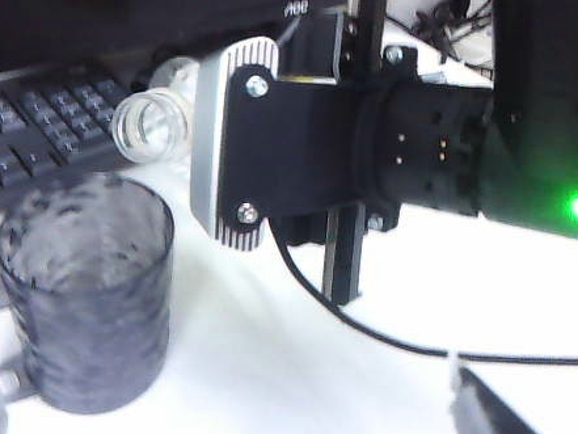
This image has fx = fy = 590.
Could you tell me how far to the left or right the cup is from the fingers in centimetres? left by 10.7 centimeters
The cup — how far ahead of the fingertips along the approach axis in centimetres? 19.8 centimeters
